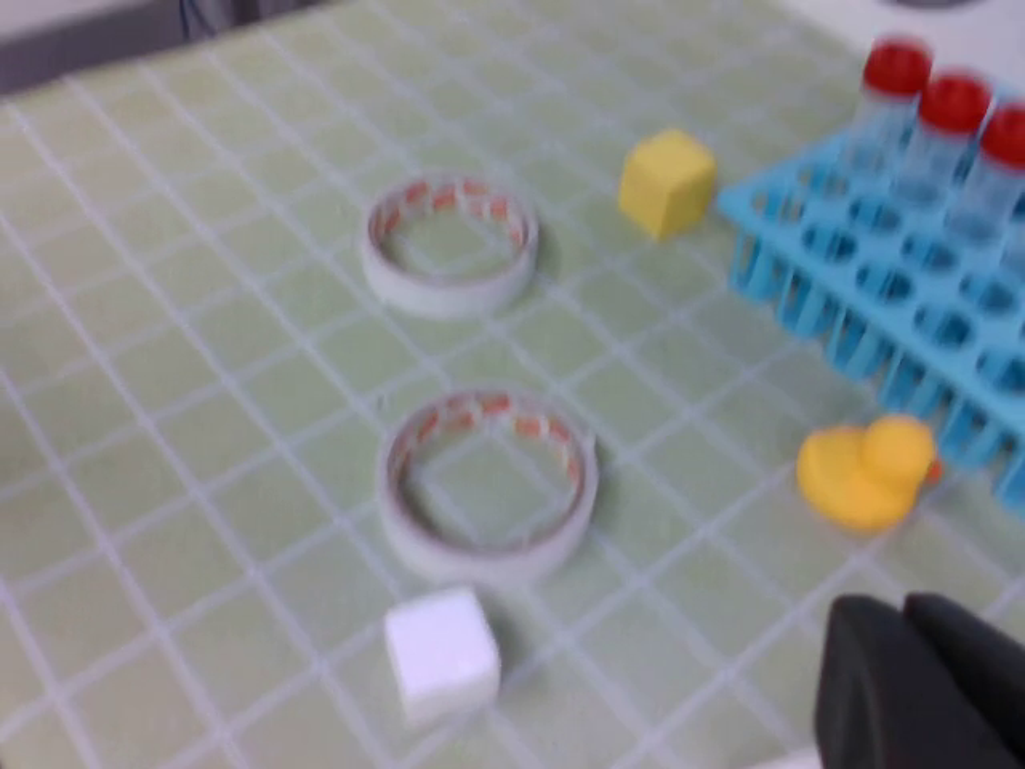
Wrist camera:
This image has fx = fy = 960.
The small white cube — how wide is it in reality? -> About 0.040 meters, judging by the image.
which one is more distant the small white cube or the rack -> I'd go with the rack.
